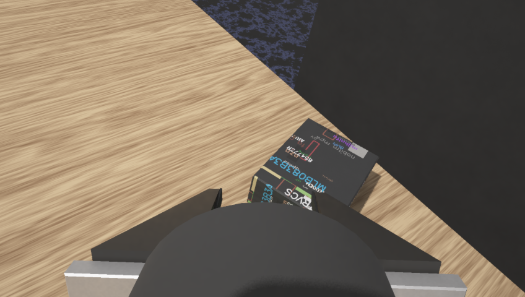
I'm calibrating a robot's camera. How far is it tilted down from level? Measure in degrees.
46

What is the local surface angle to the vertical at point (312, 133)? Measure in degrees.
90

